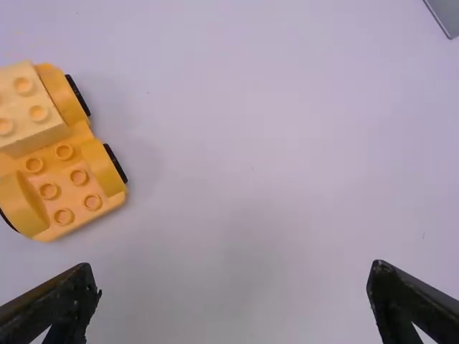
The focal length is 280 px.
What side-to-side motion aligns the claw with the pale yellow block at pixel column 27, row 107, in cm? 10.1 centimeters left, approximately.
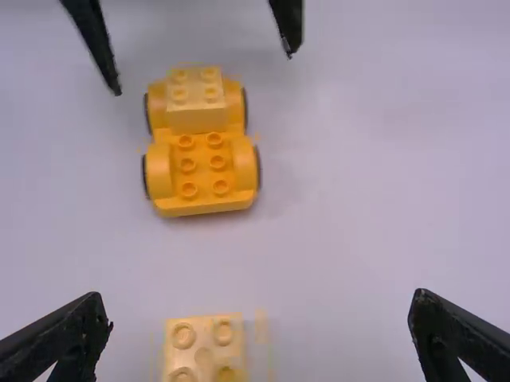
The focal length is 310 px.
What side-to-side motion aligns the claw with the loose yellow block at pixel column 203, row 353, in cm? 2.1 centimeters left, approximately.
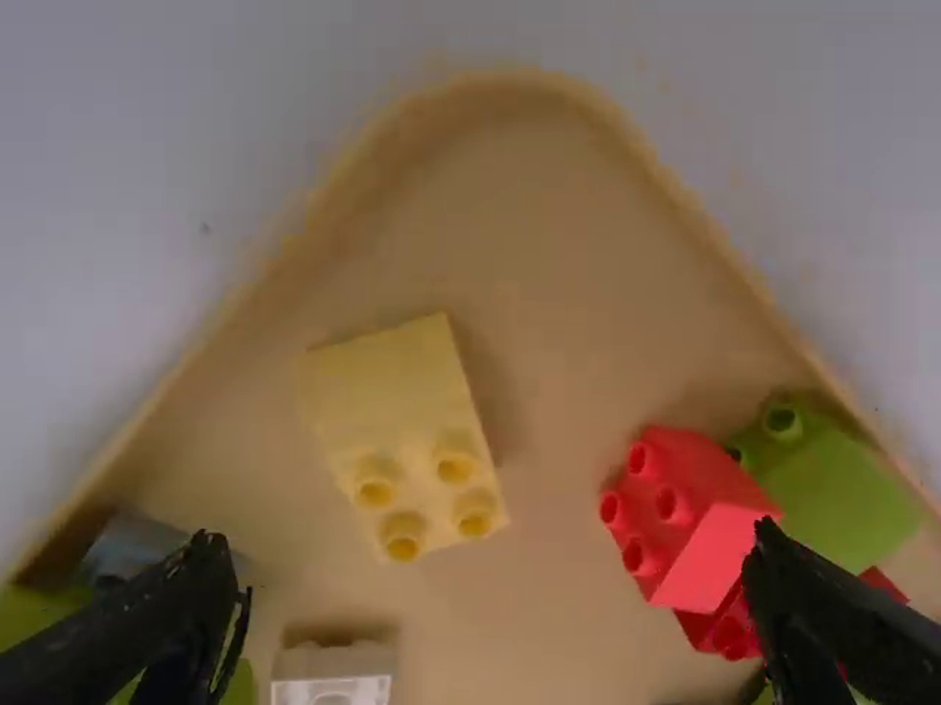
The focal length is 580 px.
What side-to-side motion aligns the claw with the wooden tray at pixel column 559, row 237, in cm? 1.6 centimeters right, approximately.
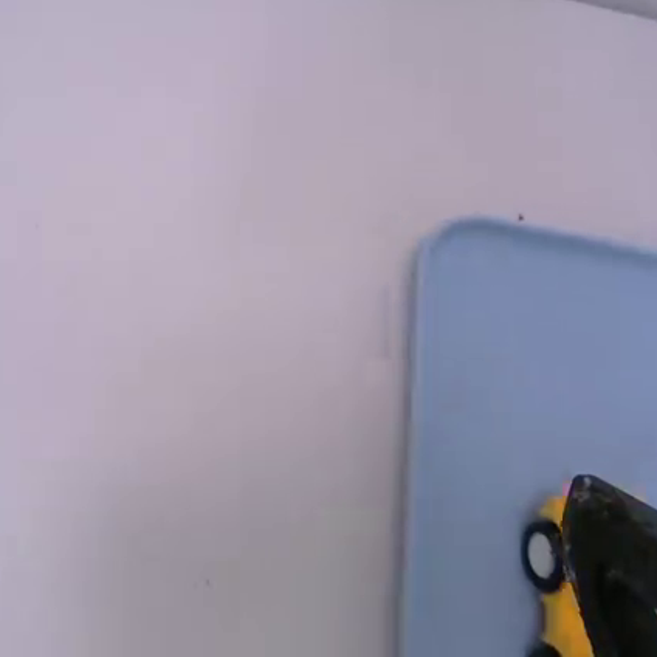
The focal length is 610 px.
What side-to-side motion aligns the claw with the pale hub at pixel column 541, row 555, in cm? 11.6 centimeters right, approximately.
